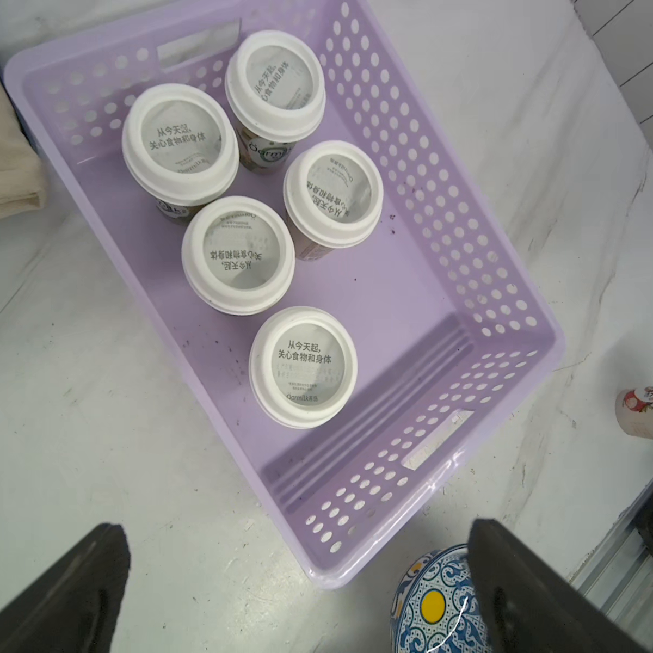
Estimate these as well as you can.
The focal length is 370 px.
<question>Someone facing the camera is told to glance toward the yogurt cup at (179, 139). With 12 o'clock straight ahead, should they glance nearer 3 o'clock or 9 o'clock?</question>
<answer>3 o'clock</answer>
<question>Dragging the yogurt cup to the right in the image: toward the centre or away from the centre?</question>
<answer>toward the centre</answer>
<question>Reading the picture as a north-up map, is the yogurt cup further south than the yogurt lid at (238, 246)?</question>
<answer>no</answer>
